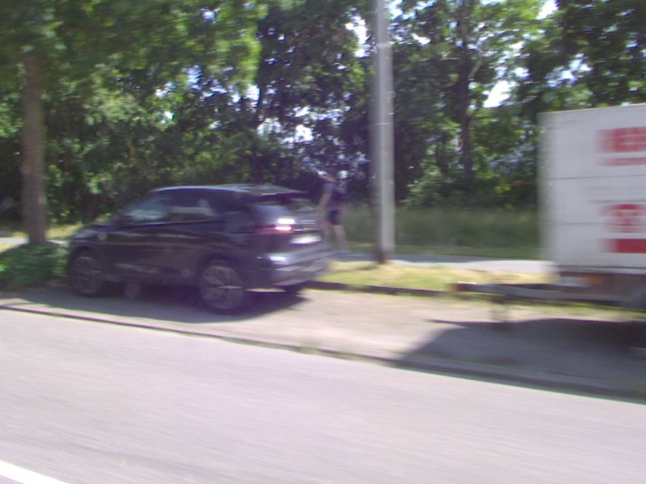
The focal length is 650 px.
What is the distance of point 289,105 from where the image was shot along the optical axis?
33.9 meters

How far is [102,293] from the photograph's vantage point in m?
9.84

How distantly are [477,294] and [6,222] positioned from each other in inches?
875

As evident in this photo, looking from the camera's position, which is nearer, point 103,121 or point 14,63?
point 14,63

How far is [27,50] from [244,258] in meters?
5.83

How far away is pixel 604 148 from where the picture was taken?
636 cm

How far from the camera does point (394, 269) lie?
1111 cm

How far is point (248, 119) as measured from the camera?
28.1 m

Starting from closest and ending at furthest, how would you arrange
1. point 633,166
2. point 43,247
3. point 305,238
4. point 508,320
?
point 633,166, point 508,320, point 305,238, point 43,247

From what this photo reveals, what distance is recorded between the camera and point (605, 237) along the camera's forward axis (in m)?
6.46

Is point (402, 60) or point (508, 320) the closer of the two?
point (508, 320)

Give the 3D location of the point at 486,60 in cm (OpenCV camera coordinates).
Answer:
(654, -704, 2597)

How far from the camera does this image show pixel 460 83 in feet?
81.1

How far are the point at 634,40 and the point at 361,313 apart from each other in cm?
1082

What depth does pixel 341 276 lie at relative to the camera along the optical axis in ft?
34.9

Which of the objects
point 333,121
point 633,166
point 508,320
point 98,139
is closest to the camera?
point 633,166

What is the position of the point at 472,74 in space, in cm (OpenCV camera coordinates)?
(637, -690, 2761)

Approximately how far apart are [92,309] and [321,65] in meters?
22.1

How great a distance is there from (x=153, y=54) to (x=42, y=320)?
739 cm

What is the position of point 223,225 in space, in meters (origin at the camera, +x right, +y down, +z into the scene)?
(-1.30, -0.21, 8.50)

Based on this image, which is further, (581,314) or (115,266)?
(115,266)

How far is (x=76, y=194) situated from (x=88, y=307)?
53.0 ft

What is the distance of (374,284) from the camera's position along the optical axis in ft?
33.0
